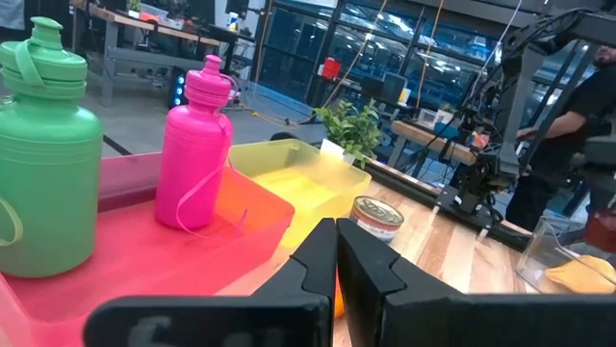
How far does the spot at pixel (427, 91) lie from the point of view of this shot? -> Close to 411 cm.
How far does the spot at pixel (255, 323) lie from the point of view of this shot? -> Close to 4 cm.
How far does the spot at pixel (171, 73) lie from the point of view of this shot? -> Close to 344 cm.
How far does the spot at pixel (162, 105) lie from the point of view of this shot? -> Close to 348 cm.
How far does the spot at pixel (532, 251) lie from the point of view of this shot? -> Close to 53 cm.
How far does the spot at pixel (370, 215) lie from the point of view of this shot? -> Close to 49 cm.
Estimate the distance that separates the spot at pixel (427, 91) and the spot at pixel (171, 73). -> roughly 317 cm
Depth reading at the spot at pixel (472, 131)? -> It's 192 cm away.
